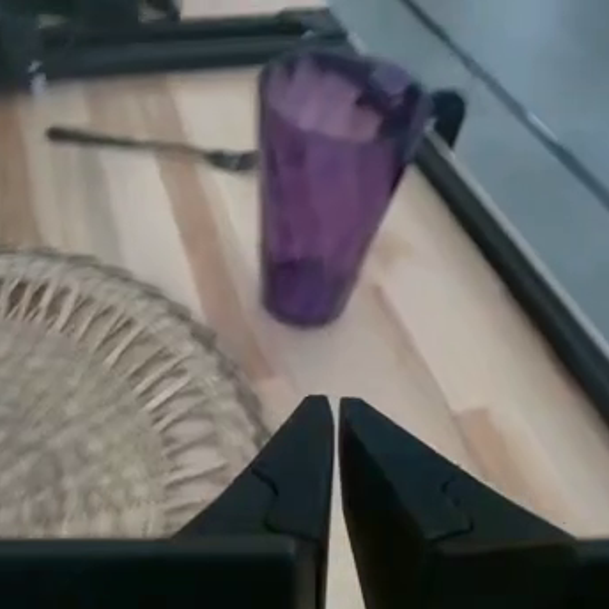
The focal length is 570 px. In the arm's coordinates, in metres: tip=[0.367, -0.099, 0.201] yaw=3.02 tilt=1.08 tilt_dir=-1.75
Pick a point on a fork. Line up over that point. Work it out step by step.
Fork: pixel (147, 146)
Going straight down, the gripper lands: below the picture
Gap right in the picture: about -0.108 m
Gap up in the picture: about 0.380 m
Picture right, in the arm's axes = (cos(yaw), sin(yaw)) = (cos(3.02), sin(3.02)) = (-0.993, 0.121)
Picture up, in the arm's axes = (-sin(yaw), cos(yaw)) = (-0.121, -0.993)
Move = gap right * picture right + gap up * picture up = -0.108 * (-0.993, 0.121) + 0.380 * (-0.121, -0.993) = (0.061, -0.390) m
New position = tip + move = (0.367, -0.099) + (0.061, -0.390) = (0.428, -0.489) m
Length of the move = sqrt(0.061^2 + (-0.390)^2) = 0.395 m
Already lined up (within 0.02 m)? 0.395 >= 0.02, so no
